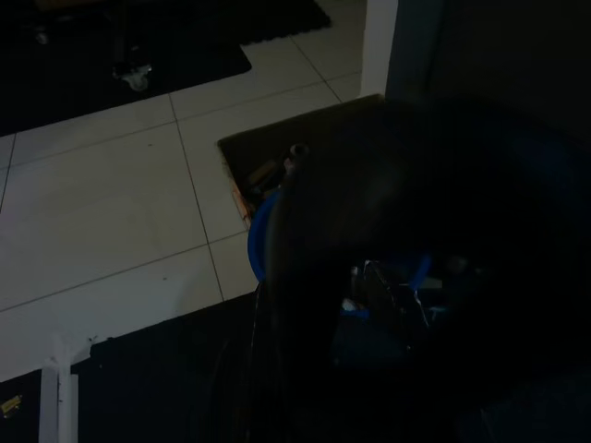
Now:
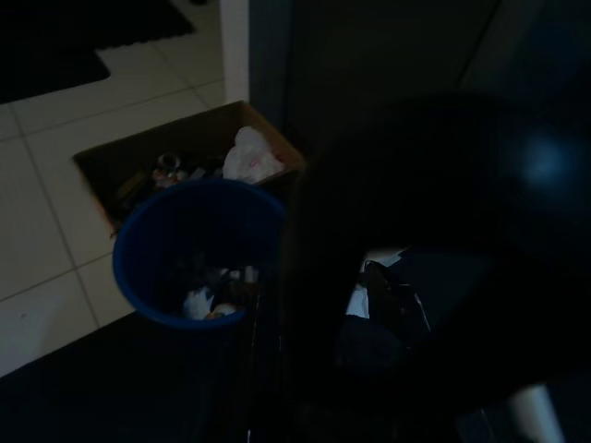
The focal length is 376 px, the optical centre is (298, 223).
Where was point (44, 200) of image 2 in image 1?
[189, 179]
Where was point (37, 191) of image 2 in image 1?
[183, 171]
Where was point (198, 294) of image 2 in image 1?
hidden
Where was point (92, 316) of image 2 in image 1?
[219, 289]
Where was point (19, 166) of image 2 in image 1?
[172, 148]
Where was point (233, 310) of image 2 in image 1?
[353, 307]
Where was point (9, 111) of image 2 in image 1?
[168, 99]
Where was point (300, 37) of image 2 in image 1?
[450, 27]
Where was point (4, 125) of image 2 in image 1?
[163, 112]
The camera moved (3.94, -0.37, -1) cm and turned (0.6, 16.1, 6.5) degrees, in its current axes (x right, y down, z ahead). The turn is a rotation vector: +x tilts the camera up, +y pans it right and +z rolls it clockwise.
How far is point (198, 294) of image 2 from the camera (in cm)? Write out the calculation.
Match in image 1: hidden, so can't triangulate
Estimated depth: about 70.1 cm
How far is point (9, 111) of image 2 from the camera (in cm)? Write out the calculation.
Match in image 1: (168, 99)
Lens distortion: small
With the camera's turn undone = (168, 99) rotated by (-0.6, -16.1, -6.5) degrees = (18, 108)
Shift in x = 18 - 9 = 9 px, too small to triangulate
Estimated depth: about 114.3 cm
